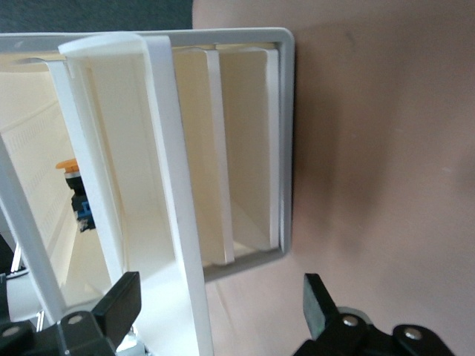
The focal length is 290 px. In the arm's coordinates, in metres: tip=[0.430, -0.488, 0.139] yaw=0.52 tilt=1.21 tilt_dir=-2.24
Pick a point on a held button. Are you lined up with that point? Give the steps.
Held button: at (76, 193)
Going straight down, the gripper lands at: (406, 229)
Offset right in the image ≈ -0.197 m
Offset up in the image ≈ -0.013 m (measured in the arm's xy plane; from this camera angle, the point appears above the landing spot)
Image right, in the arm's axes = (cos(yaw), sin(yaw)) = (cos(0.52), sin(0.52)) = (0.868, 0.497)
Image up, in the arm's axes = (-sin(yaw), cos(yaw)) = (-0.497, 0.868)
Move = offset right · image right + offset up · image up = -0.197 · (0.868, 0.497) + (-0.013) · (-0.497, 0.868) = (-0.165, -0.109) m
New position = tip + move = (0.430, -0.488) + (-0.165, -0.109) = (0.265, -0.597) m
Length of the move = √((-0.165)² + (-0.109)²) = 0.198 m
Lined up (within 0.02 m)? 0.198 ≥ 0.02, so no
